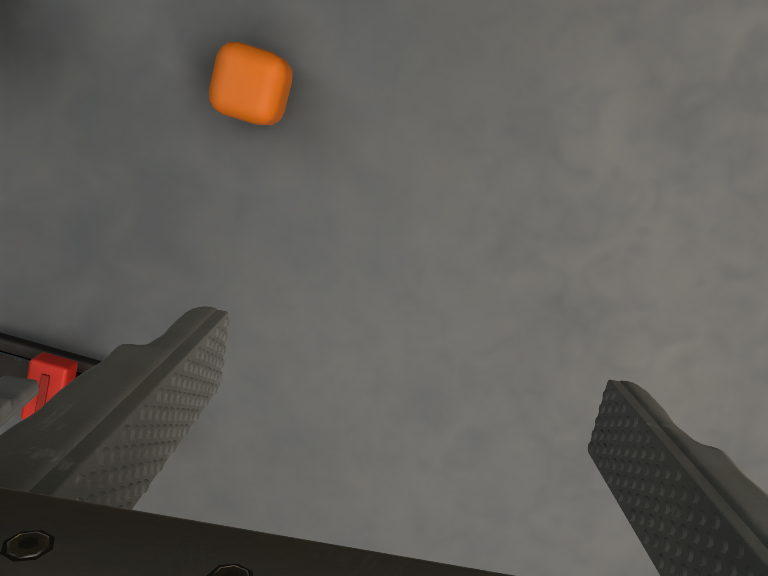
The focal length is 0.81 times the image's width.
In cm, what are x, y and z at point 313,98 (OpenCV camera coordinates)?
(-4.8, -12.9, 42.4)

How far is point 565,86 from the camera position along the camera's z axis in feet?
1.37

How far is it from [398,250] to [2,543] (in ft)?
1.28

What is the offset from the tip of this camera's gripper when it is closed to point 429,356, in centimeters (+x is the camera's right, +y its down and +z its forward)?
(2.6, 2.3, 28.3)

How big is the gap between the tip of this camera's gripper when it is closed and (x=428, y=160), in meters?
0.28

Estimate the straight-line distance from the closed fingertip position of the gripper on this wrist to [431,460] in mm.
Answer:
323

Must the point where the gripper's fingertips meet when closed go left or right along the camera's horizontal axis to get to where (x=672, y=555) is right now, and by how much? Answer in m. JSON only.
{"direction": "right", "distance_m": 0.052}

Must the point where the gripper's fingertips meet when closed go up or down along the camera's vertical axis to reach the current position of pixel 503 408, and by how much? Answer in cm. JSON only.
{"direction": "down", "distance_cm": 6.4}

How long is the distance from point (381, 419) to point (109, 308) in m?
0.22

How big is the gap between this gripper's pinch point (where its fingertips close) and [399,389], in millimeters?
294

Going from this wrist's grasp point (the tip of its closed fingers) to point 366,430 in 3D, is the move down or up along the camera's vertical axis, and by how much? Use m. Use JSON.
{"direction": "down", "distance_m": 0.082}

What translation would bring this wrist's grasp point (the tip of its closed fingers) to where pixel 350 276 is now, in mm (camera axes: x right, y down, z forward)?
(-33, -36, 269)

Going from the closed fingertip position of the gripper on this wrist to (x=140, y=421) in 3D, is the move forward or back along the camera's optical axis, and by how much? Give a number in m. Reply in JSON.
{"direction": "back", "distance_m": 0.063}

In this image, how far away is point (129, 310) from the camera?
0.46m

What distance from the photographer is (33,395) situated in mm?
420

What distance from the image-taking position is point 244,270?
45.4 cm

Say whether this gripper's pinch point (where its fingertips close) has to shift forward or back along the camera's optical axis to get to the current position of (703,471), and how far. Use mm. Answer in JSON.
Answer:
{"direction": "back", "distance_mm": 52}

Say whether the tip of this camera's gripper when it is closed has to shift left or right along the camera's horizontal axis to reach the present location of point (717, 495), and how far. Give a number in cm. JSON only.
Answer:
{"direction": "right", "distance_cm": 5.8}

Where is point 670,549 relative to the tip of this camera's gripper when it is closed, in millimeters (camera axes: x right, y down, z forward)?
(53, 28, -51)

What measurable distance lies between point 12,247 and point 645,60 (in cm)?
46.1
